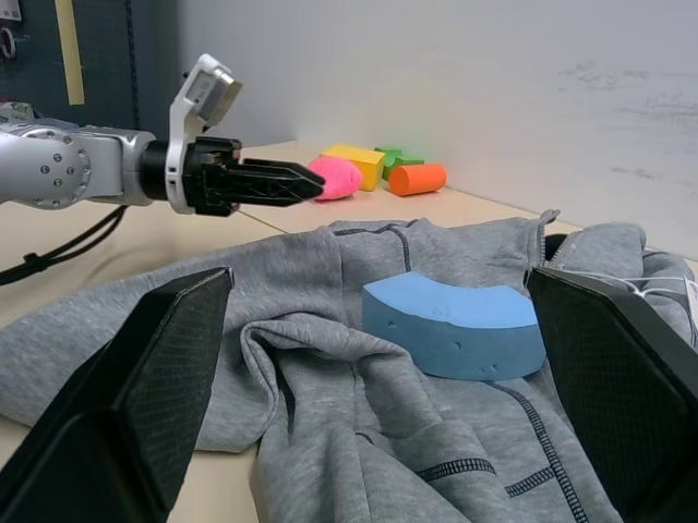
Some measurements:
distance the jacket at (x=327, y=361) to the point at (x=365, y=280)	107 millimeters
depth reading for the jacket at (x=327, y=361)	274 millimeters
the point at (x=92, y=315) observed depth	240 millimeters
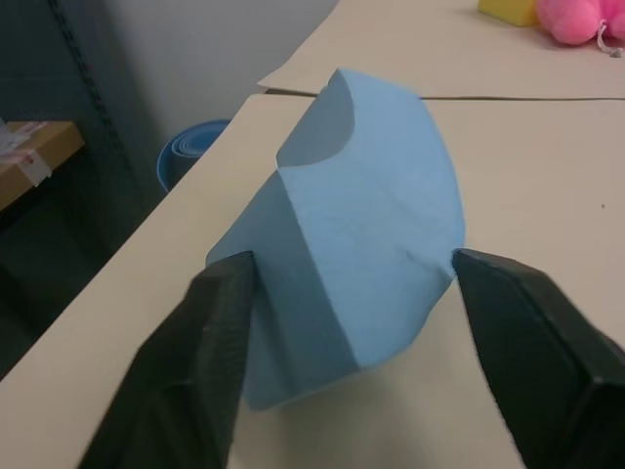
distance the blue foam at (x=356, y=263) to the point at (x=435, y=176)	50 millimeters
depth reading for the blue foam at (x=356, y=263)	88 millimeters
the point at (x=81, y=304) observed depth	155 millimeters
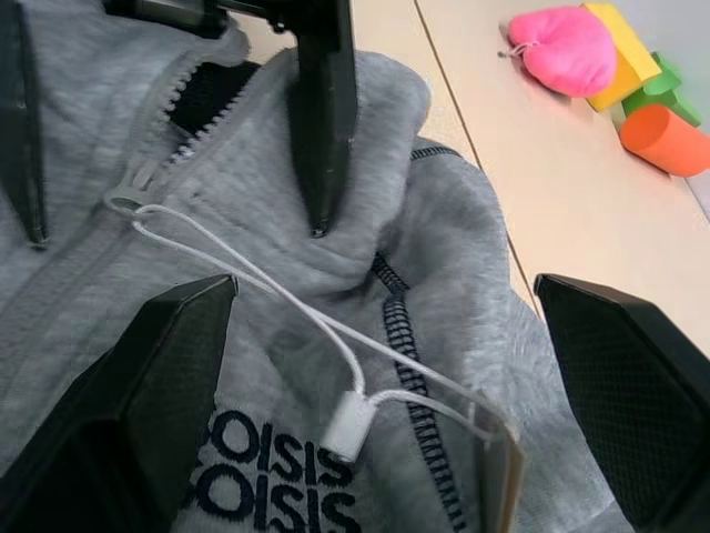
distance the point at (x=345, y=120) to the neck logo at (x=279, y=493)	105 millimeters
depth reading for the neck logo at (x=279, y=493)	99 millimeters
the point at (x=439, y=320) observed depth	119 millimeters
